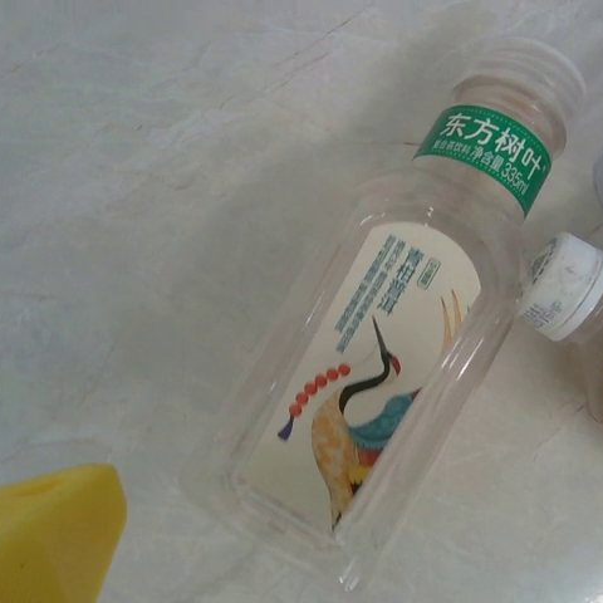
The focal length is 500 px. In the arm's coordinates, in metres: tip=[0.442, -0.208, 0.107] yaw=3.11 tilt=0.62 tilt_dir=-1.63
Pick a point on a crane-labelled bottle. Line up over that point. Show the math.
Crane-labelled bottle: pixel (386, 364)
Going straight down, the gripper lands at: (367, 468)
Error right in the picture ≈ 0.004 m
Error up in the picture ≈ 0.024 m
Picture right, in the arm's axes = (cos(yaw), sin(yaw)) = (cos(3.11), sin(3.11)) = (-1.000, 0.032)
Picture up, in the arm's axes = (-sin(yaw), cos(yaw)) = (-0.032, -1.000)
Move = error right × picture right + error up × picture up = 0.004 × (-1.000, 0.032) + 0.024 × (-0.032, -1.000) = (-0.005, -0.024) m
New position = tip + move = (0.442, -0.208) + (-0.005, -0.024) = (0.437, -0.232) m
Distance to move = √((-0.005)² + (-0.024)²) = 0.025 m
Lined up already (within 0.02 m)? 0.025 ≥ 0.02, so no
